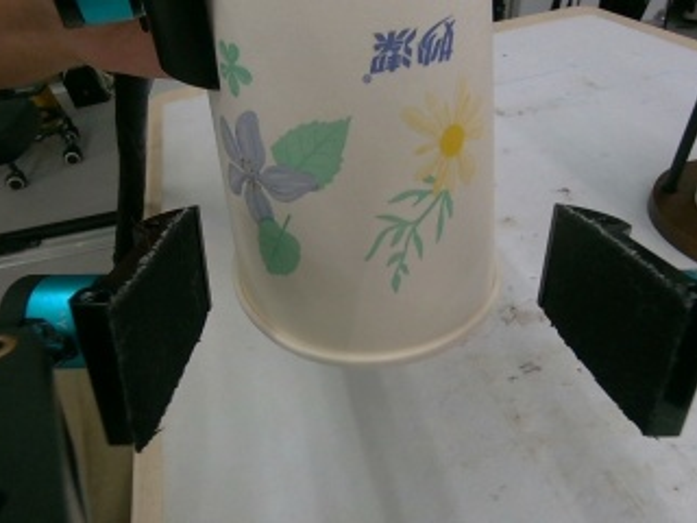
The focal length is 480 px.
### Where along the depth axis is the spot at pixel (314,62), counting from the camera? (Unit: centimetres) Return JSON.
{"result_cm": 9.7}

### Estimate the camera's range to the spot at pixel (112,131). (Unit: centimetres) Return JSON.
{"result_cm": 208.0}

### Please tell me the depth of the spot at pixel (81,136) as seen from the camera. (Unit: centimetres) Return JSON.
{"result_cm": 206.4}

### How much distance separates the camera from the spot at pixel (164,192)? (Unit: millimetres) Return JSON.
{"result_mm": 354}

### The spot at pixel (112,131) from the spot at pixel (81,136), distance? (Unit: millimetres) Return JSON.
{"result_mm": 133}

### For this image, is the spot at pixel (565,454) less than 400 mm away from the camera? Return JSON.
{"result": true}

